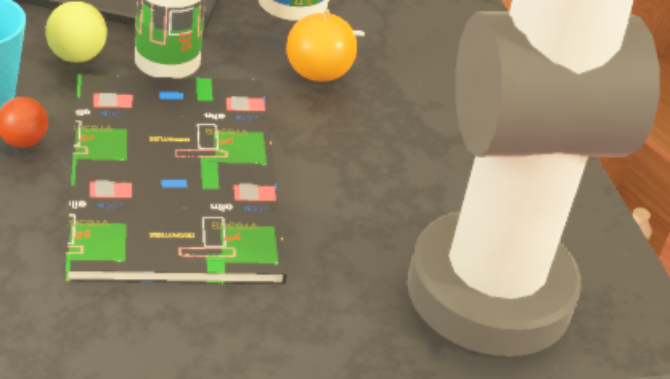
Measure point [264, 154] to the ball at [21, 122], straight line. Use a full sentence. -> A string stretched from point [264, 154] to the ball at [21, 122] would measure 19.1cm.
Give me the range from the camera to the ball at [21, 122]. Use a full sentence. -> The camera is separated from the ball at [21, 122] by 94.7cm.
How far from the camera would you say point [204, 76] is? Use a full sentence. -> The photo places point [204, 76] at a depth of 107.4cm.
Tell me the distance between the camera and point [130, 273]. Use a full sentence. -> In this image, the depth of point [130, 273] is roughly 88.0cm.
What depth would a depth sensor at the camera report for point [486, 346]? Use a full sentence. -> Point [486, 346] lies at roughly 87.0cm from the camera.
